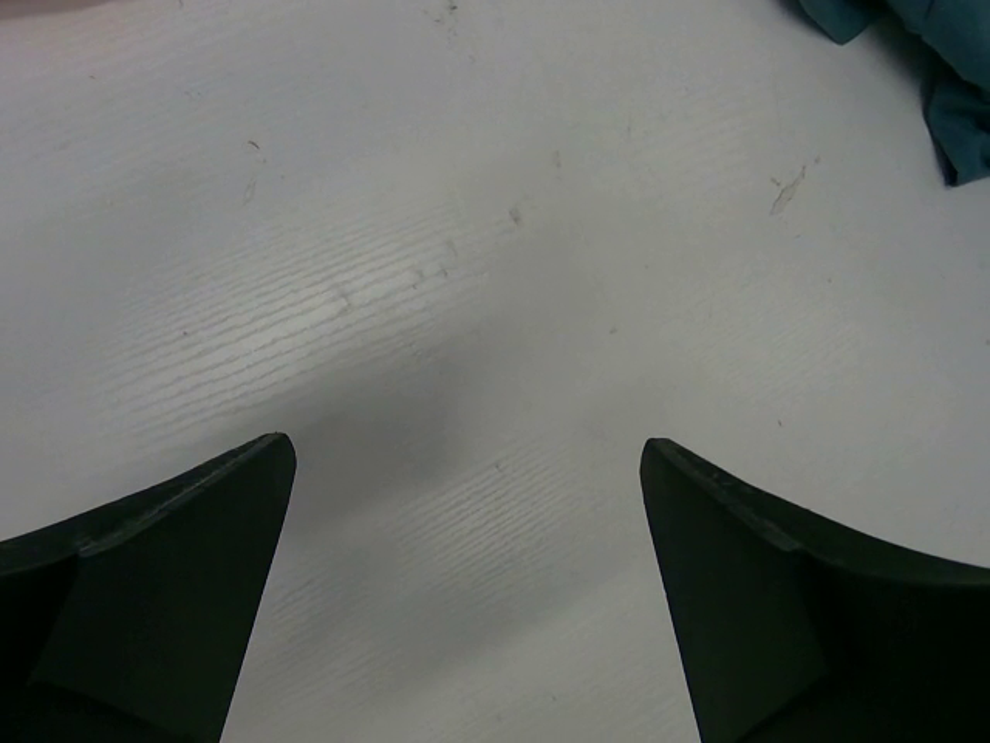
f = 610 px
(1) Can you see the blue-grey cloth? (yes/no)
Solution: yes
